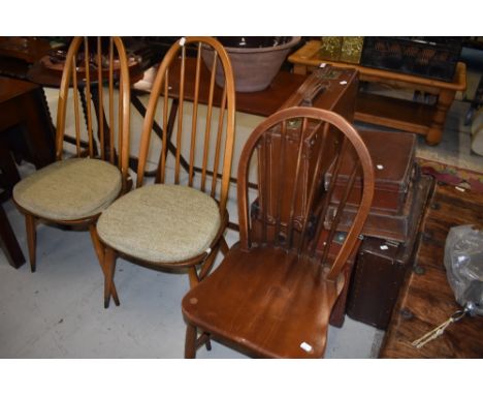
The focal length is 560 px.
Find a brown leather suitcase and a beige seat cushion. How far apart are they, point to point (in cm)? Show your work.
Brown leather suitcase: pixel (385, 267), depth ≈ 184.8 cm
Beige seat cushion: pixel (161, 223), depth ≈ 186.5 cm
Offset across the image ≈ 75.3 cm
Depth offset = 186.5 − 184.8 = 1.7 cm
Total distance = √(offset across the image² + depth offset²) = √(75.3² + 1.7²) = 75.3 cm
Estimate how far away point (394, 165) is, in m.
1.859
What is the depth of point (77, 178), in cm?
208.2
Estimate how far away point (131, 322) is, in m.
2.097
